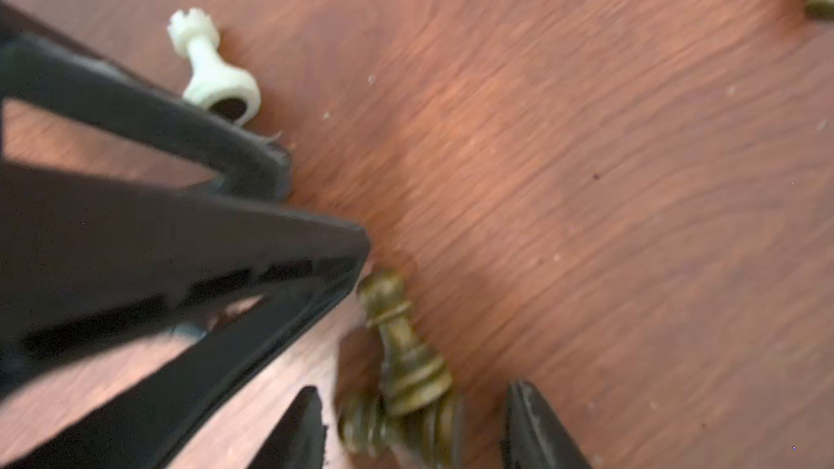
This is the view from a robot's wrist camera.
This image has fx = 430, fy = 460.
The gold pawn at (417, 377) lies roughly 1 cm from the fingertips.
